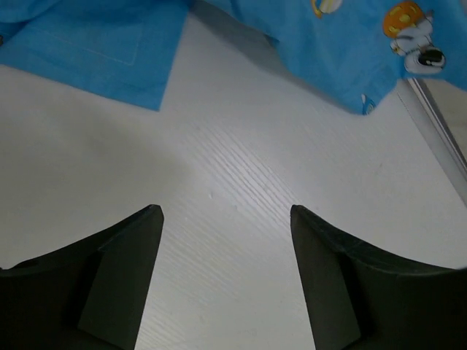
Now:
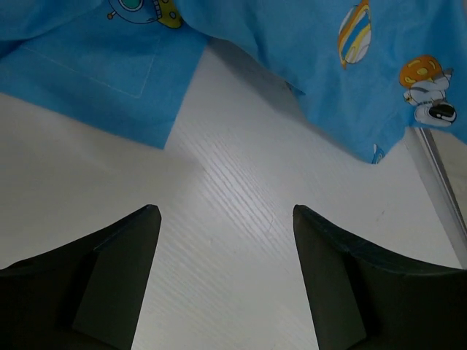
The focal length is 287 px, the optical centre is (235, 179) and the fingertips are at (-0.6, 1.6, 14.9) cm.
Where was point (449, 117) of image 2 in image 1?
[439, 62]
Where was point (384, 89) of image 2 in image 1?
[366, 39]
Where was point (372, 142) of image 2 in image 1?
[359, 92]
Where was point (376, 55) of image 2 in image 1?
[352, 3]
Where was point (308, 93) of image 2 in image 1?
[283, 40]
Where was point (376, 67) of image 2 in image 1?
[353, 16]
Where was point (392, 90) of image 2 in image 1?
[376, 40]
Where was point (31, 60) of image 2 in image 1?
[35, 38]
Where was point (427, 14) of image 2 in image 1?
out of view
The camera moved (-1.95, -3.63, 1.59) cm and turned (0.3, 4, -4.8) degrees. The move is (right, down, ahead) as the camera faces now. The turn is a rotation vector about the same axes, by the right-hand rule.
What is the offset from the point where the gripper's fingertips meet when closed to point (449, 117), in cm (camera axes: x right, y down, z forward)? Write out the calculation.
Match in image 1: (439, 62)
Lens distortion: small
Corrected for the turn = (439, 62) rotated by (-0.3, -4, 4.8) degrees = (418, 85)
Parallax in y = 85 − 117 = -32 px
Pixels from centre = 85 − 179 = -94 px
Depth = (focal length × move down − pixels from centre × move ahead) / parallax = (287 × (-3.63) − (-94) × 1.59) / (-32) = (-1041.81 − (-149.46)) / (-32) = -892.35 / (-32) = 27.9 cm
Right of the camera ≈ 21.2 cm
Down from the camera ≈ -6.1 cm
From the fingertips = (right, down, depth) − fingertips = (21.2, -6.1, 27.9) − (-0.6, 1.6, 14.9) = (21.8, -7.7, 13.0) cm
Between the fingers? no
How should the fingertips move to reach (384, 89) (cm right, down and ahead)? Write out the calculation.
Match in image 1: (366, 39)
Lens distortion: small
Corrected for the turn = (366, 39) rotated by (-0.3, -4, 4.8) degrees = (353, 55)
Parallax in y = 55 − 89 = -34 px
Pixels from centre = 55 − 179 = -124 px
Depth = (focal length × move down − pixels from centre × move ahead) / parallax = (287 × (-3.63) − (-124) × 1.59) / (-34) = (-1041.81 − (-197.16)) / (-34) = -844.65 / (-34) = 24.8 cm
Right of the camera ≈ 13.0 cm
Down from the camera ≈ -7.9 cm
From the fingertips = (right, down, depth) − fingertips = (13.0, -7.9, 24.8) − (-0.6, 1.6, 14.9) = (13.6, -9.5, 9.9) cm
Between the fingers? no
